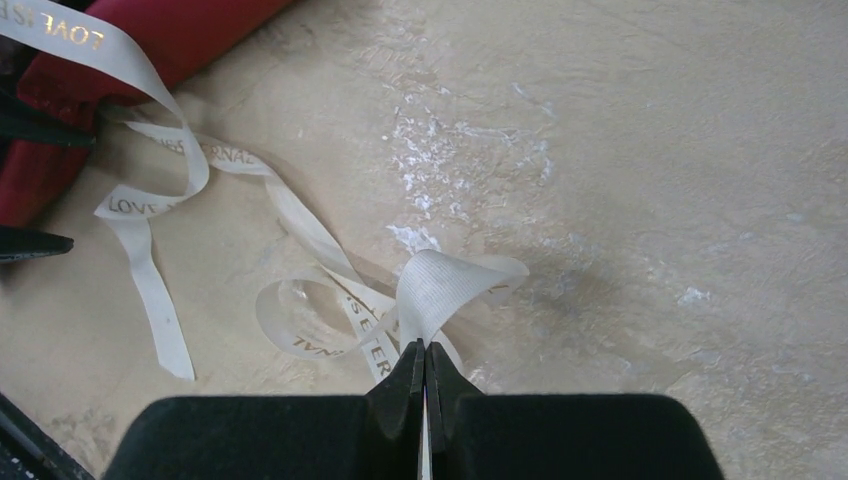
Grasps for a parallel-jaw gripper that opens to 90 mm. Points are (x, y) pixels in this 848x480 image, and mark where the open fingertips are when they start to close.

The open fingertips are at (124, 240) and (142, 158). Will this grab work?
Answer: Yes

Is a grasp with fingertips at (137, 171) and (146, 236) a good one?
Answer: Yes

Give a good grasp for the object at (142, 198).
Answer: [[153, 171], [154, 233]]

